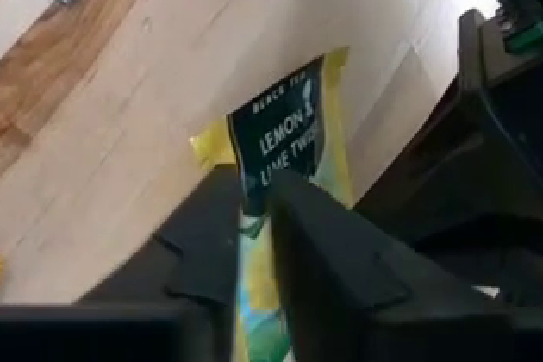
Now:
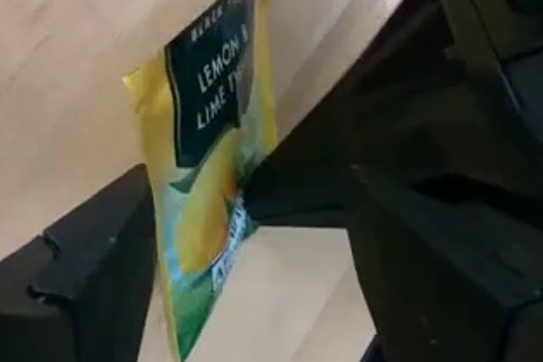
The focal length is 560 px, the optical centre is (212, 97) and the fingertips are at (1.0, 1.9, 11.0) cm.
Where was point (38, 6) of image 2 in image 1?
[123, 99]
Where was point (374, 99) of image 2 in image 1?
[427, 158]
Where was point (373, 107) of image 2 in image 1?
[425, 165]
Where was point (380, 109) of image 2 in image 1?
[430, 166]
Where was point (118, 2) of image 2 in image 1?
[188, 90]
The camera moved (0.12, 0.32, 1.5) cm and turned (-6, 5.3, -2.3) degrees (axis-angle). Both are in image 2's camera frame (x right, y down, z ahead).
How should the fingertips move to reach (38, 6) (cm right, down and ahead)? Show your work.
Same point in image 1: (123, 99)
Lens distortion: small
With the camera's turn undone = (123, 99) rotated by (6, -5.3, 2.3) degrees = (69, 35)
Disparity in x = 69 − 38 = 31 px
Pixels from centre = 69 − 212 = -143 px
Depth = (focal length × move right − pixels from centre × move ahead) / disparity = (560 × 0.12 − (-143) × 1.5) / 31 = (67.2 − (-214.5)) / 31 = 281.7 / 31 = 9.1 cm
Right of the camera = (x − centre x) × depth / focal length = (38 − 212) × 9.1 / 560 = -2.8 cm
Down from the camera = (y − centre y) × depth / focal length = (6 − 97) × 9.1 / 560 = -1.5 cm
From the fingertips = (right, down, depth) − fingertips = (-2.8, -1.5, 9.1) − (1.0, 1.9, 11.0) = (-3.8, -3.4, -1.9) cm
Between the fingers? no
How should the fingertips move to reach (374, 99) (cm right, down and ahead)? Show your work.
Same point in image 1: (427, 158)
Lens distortion: small
With the camera's turn undone = (427, 158) rotated by (6, -5.3, 2.3) degrees = (367, 105)
Disparity in x = 367 − 374 = -7 px, too small to triangulate
Depth by eye ≈ 10.8 cm
Right of the camera = (x − centre x) × depth / focal length = (374 − 212) × 10.8 / 560 = 3.1 cm
Down from the camera = (y − centre y) × depth / focal length = (99 − 97) × 10.8 / 560 = 0.0 cm
From the fingertips = (right, down, depth) − fingertips = (3.1, 0.0, 10.8) − (1.0, 1.9, 11.0) = (2.1, -1.9, -0.2) cm
Between the fingers? no
